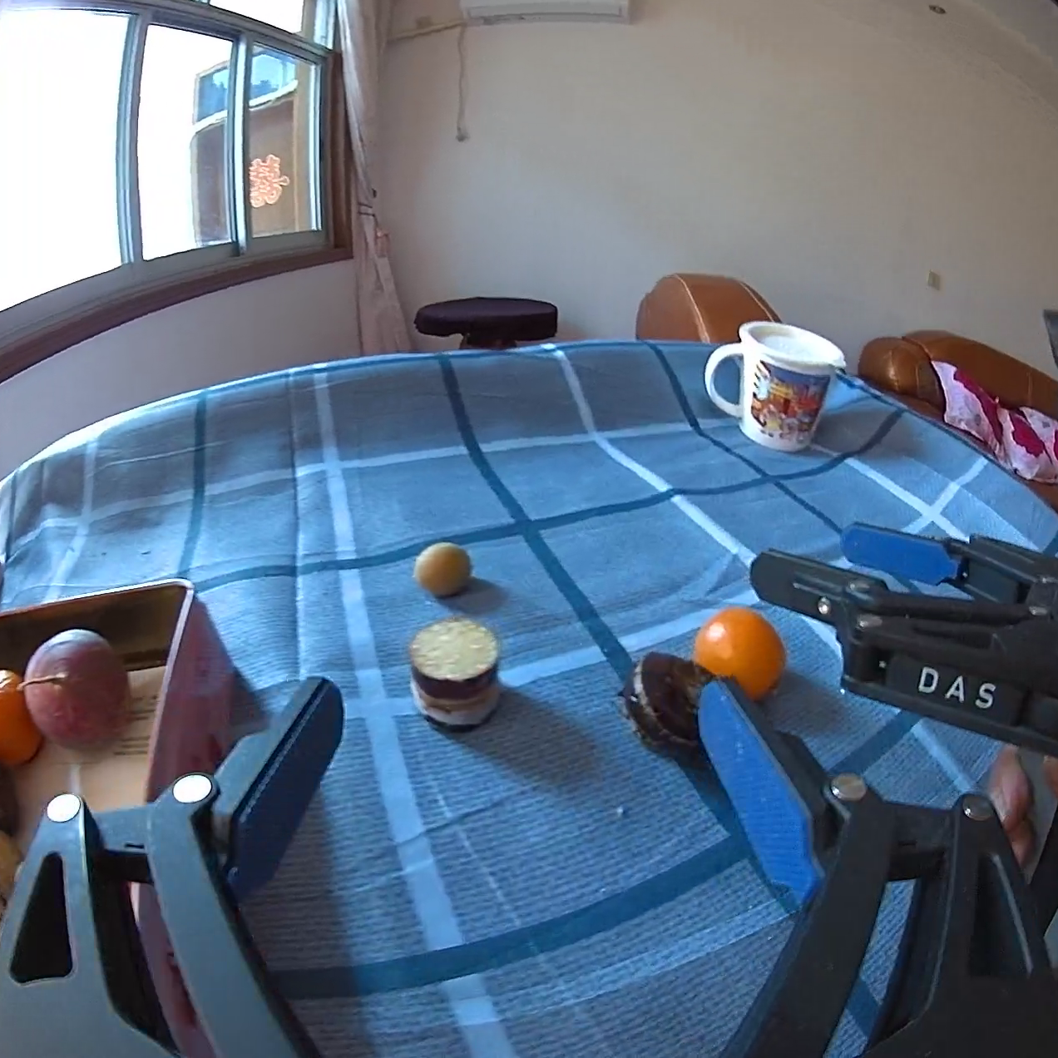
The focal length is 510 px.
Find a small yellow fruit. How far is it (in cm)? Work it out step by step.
Position in the image: (442, 567)
Edges: (414, 569), (471, 569)
Apparent size = 471 - 414 = 57 px
Actual size ≈ 2.8 cm
Depth = focal length × actual size / apparent size = 510 × 2.8 / 57 = 25.1 cm
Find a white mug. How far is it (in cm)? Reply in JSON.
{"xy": [789, 365], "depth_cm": 35.9}
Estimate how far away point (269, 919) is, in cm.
11.5
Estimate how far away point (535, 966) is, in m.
0.110
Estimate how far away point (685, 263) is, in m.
2.063
